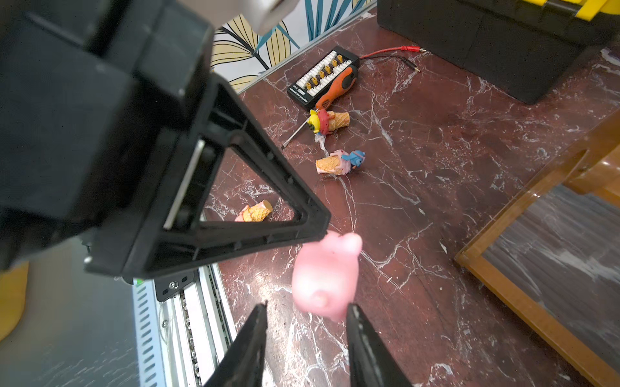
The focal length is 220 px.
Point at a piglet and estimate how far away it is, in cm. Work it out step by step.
Location: (325, 270)
Opposite edges: (293, 269), (357, 279)
Size in the image = √((357 - 293)² + (279 - 269)²) = 65 px
Real size ≈ 3.0 cm
Distance = focal length · real size / size in the image = 220 · 3.0 / 65 = 10.2 cm
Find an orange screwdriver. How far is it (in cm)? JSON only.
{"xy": [345, 79], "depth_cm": 40.3}
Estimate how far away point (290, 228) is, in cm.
10.2
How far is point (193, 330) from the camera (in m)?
0.320
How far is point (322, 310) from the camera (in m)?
0.094
